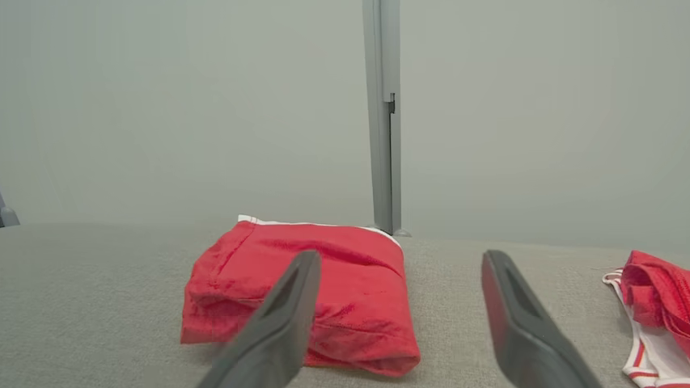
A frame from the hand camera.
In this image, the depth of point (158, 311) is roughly 14.1 inches.
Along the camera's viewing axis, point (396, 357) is 9.7 inches out.
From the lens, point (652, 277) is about 10.8 inches away.
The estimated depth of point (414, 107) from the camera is 28.9 inches.
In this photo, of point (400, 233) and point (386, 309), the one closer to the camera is point (386, 309).
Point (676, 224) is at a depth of 25.5 inches.
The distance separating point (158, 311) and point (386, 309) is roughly 8.4 inches.
